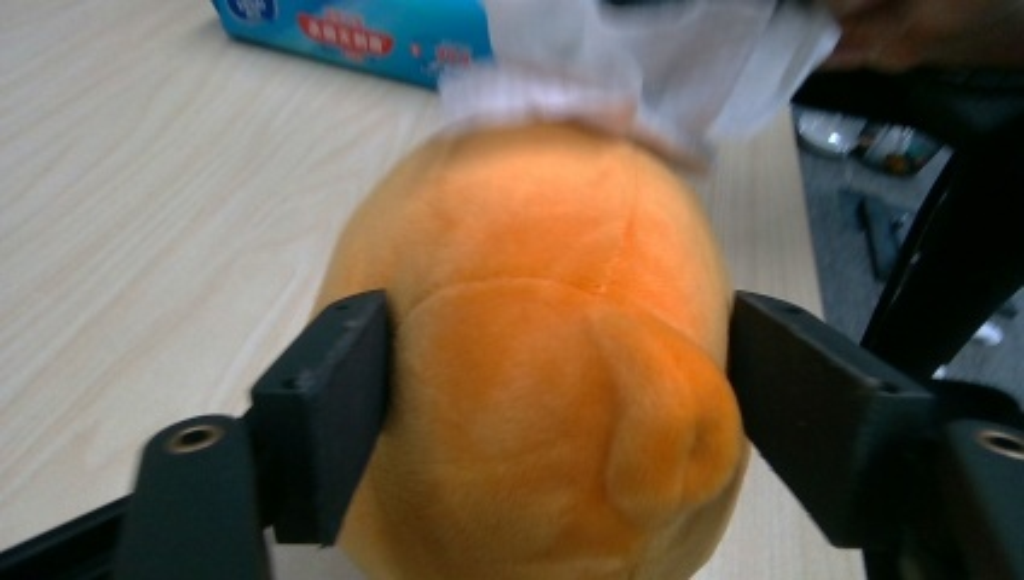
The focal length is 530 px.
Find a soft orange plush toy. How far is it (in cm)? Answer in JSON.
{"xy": [556, 470], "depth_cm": 7.6}
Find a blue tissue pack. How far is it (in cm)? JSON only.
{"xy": [399, 39], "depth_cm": 29.9}
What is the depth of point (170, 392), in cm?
18.5
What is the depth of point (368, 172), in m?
0.27
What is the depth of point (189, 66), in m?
0.31
